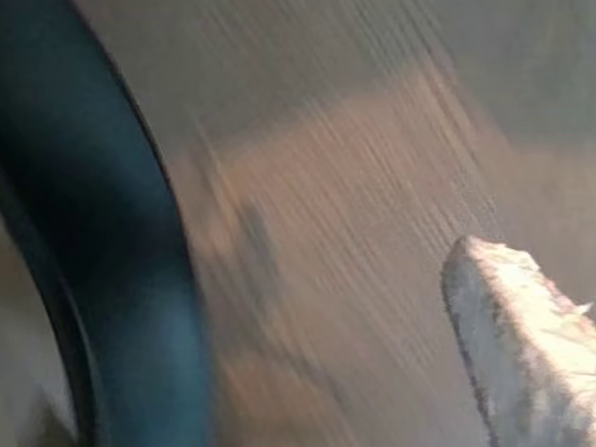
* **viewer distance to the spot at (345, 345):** 518 millimeters
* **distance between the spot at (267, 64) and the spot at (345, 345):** 186 millimeters
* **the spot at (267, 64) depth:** 426 millimeters
